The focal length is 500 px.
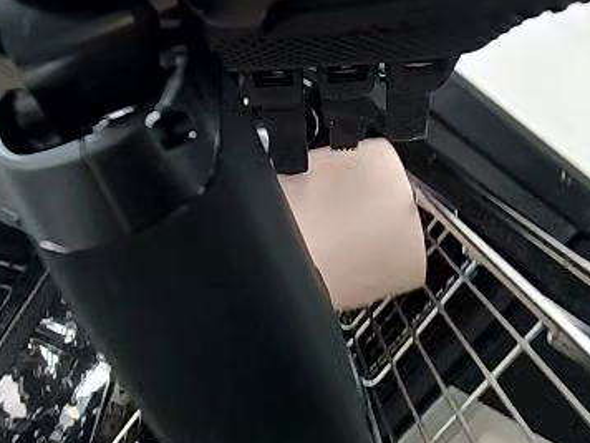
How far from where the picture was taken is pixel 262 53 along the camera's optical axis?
7.3 centimetres

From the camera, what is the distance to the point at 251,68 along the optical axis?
7.8 cm

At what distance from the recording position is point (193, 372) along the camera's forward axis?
0.072 meters

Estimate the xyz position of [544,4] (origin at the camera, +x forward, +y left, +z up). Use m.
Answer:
(0.056, -0.028, 0.025)

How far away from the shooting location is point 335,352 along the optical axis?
0.085 meters

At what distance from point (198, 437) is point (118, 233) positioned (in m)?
0.037

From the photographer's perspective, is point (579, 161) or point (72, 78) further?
point (579, 161)

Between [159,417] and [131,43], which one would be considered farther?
[159,417]

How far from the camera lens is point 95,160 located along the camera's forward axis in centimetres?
5.3

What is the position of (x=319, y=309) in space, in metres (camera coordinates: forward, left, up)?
(0.081, -0.004, -0.014)

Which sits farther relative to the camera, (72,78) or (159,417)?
(159,417)

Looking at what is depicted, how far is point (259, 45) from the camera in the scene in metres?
0.069

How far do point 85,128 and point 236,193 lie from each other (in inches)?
0.78

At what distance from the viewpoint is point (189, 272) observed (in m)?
0.064

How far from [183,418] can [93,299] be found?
0.079 feet

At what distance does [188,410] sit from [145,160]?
0.040m

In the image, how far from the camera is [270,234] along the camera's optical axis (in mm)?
70

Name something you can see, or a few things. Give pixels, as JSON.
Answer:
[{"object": "cup", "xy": [375, 238]}]
